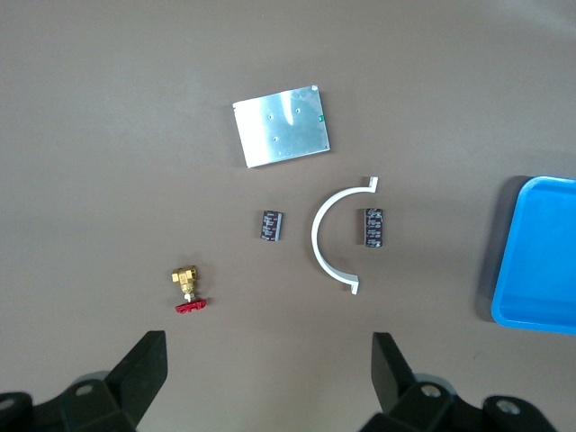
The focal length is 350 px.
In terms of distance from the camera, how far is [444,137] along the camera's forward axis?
1.871 ft

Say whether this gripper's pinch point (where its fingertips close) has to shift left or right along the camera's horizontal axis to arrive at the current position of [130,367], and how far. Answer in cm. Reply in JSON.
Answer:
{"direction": "left", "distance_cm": 4.5}

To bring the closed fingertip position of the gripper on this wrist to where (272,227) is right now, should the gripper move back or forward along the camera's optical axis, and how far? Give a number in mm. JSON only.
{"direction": "forward", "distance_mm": 402}

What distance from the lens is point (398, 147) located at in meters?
0.573

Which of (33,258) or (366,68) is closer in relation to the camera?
(366,68)

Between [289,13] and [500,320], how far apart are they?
616mm

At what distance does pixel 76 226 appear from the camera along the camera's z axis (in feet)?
1.931

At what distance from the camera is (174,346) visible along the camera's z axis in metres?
0.631

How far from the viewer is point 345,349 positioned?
63.6cm

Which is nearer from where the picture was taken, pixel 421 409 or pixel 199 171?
pixel 421 409

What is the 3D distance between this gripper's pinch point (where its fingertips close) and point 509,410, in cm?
10.0

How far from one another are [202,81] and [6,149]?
13.42 inches

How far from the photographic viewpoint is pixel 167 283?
610mm

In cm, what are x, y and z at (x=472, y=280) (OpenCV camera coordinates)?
(32.3, 10.7, 61.5)

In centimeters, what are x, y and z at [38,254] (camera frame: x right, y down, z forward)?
(-43.5, 5.9, 59.6)

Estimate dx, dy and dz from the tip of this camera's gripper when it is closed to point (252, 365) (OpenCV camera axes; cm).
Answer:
(-6.0, 20.7, 47.6)

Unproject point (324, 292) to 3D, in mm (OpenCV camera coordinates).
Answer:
(59, 129, 616)

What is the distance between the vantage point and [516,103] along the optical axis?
22.12 inches

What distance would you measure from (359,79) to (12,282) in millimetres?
684

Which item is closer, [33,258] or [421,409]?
[421,409]

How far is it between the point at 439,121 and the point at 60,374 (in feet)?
2.638

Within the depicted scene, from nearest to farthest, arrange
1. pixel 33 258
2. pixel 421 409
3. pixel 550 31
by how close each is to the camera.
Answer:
pixel 421 409
pixel 550 31
pixel 33 258

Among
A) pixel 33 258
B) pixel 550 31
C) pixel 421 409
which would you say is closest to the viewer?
pixel 421 409

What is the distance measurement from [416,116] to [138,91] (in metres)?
0.448

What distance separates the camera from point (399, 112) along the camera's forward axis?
56.3cm

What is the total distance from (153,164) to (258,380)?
430mm

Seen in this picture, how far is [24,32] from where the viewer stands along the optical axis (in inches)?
21.00
